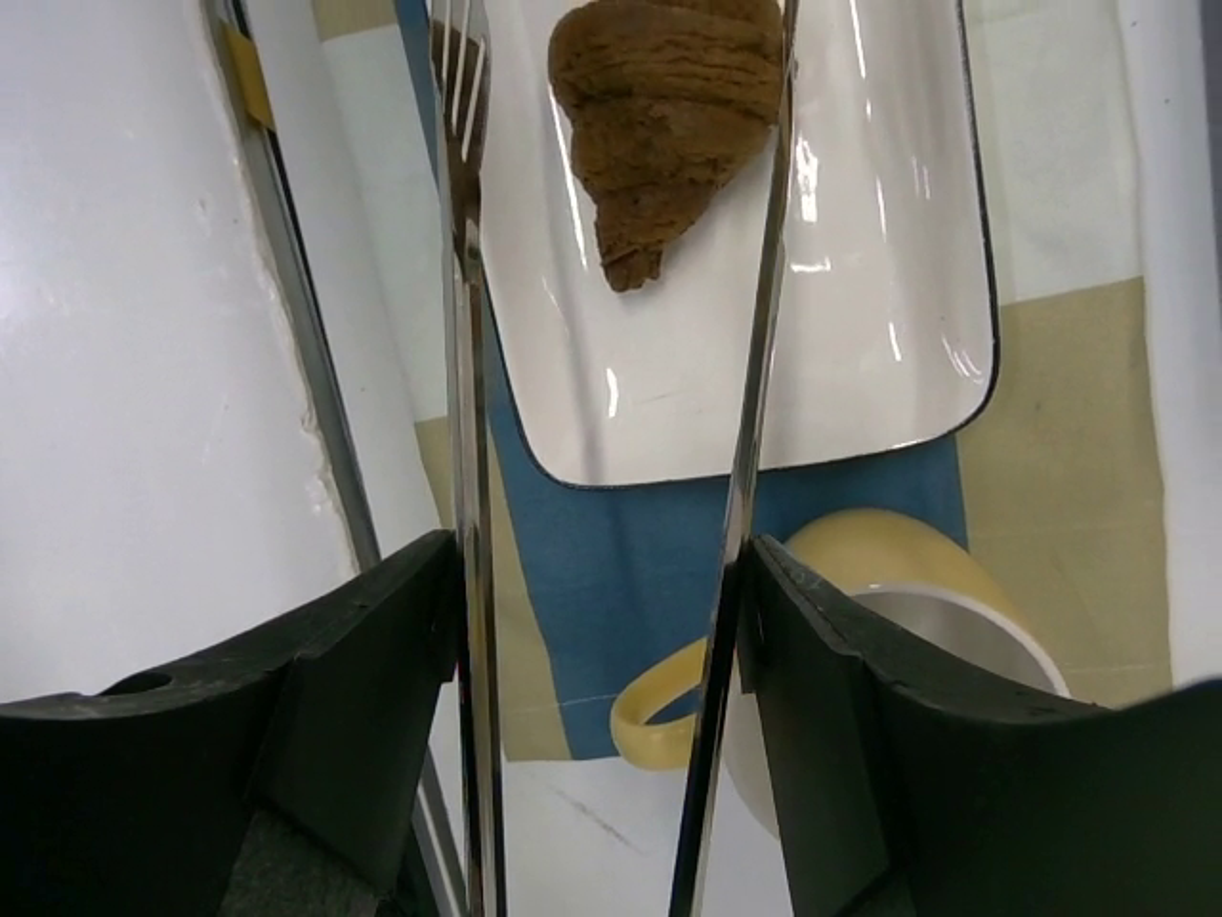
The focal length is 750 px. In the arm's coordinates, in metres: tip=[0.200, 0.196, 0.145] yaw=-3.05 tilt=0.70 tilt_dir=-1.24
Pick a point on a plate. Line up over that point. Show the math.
Plate: at (625, 383)
Where the gripper would land: (673, 452)
Offset right in the image ≈ -0.017 m
Offset up in the image ≈ 0.023 m
Image right, in the arm's axes = (cos(yaw), sin(yaw)) = (cos(-3.05), sin(-3.05)) = (-0.996, -0.091)
Image up, in the arm's axes = (-sin(yaw), cos(yaw)) = (0.091, -0.996)
Move = offset right * image right + offset up * image up = -0.017 * (-0.996, -0.091) + 0.023 * (0.091, -0.996) = (0.019, -0.021) m
New position = tip + move = (0.200, 0.196) + (0.019, -0.021) = (0.219, 0.175) m
Distance to move = sqrt(0.019^2 + (-0.021)^2) = 0.028 m
Lined up already (within 0.02 m)? 0.028 >= 0.02, so no
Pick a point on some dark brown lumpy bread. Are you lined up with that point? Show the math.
Dark brown lumpy bread: at (663, 85)
Where the gripper would land: (673, 452)
Offset right in the image ≈ 0.001 m
Offset up in the image ≈ 0.105 m
Image right, in the arm's axes = (cos(yaw), sin(yaw)) = (cos(-3.05), sin(-3.05)) = (-0.996, -0.091)
Image up, in the arm's axes = (-sin(yaw), cos(yaw)) = (0.091, -0.996)
Move = offset right * image right + offset up * image up = 0.001 * (-0.996, -0.091) + 0.105 * (0.091, -0.996) = (0.009, -0.105) m
New position = tip + move = (0.200, 0.196) + (0.009, -0.105) = (0.209, 0.091) m
Distance to move = sqrt(0.009^2 + (-0.105)^2) = 0.105 m
Lined up (within 0.02 m)? 0.105 >= 0.02, so no
